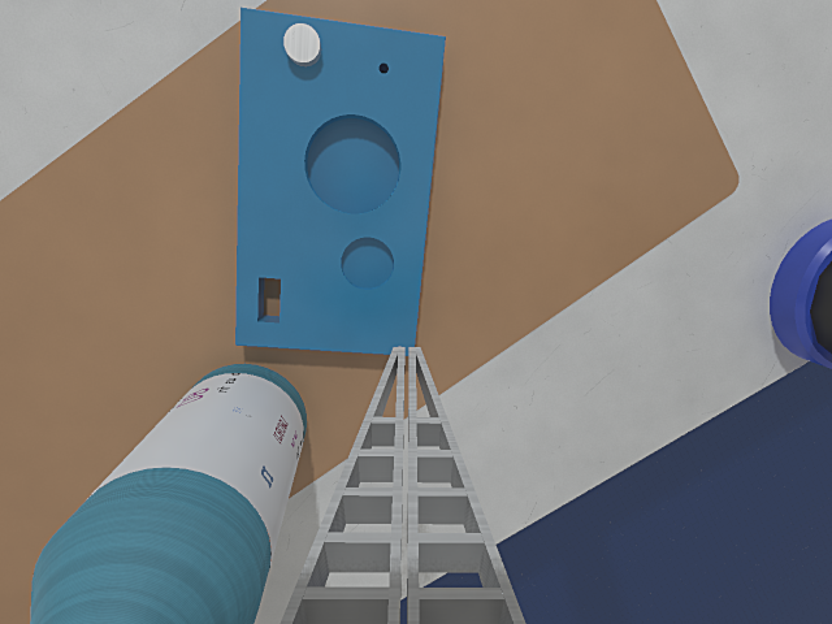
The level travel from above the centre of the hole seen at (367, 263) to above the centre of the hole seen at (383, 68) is 91 mm.
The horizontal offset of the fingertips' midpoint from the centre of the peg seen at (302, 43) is 114 mm.
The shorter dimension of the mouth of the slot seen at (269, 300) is 11 mm.
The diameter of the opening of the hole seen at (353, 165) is 46 mm.
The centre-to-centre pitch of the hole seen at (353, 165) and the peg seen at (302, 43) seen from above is 55 mm.
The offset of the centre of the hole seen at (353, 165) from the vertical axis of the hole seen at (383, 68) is 46 mm.
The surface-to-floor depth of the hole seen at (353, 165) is 10 mm.
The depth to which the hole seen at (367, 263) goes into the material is 5 mm.
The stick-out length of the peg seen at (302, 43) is 7 mm.
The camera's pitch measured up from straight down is 14°.
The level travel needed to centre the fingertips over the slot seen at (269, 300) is 60 mm.
